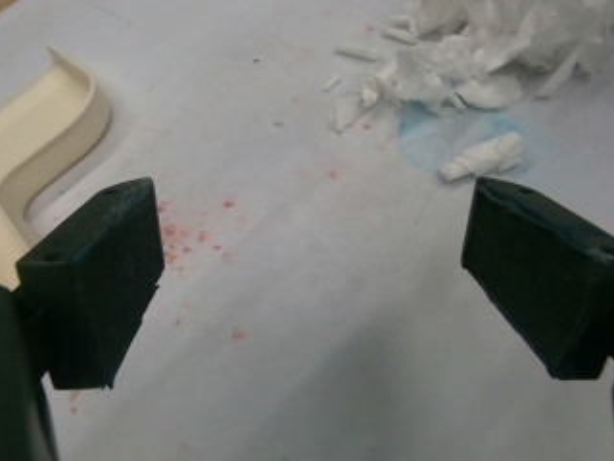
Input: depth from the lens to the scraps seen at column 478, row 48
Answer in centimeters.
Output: 19.5 cm
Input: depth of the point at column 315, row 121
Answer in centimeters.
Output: 19.2 cm
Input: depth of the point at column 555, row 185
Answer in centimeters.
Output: 15.0 cm
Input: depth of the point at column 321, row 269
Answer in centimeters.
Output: 15.0 cm
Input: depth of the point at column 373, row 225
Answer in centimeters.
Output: 15.6 cm
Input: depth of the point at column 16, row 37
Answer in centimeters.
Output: 31.1 cm
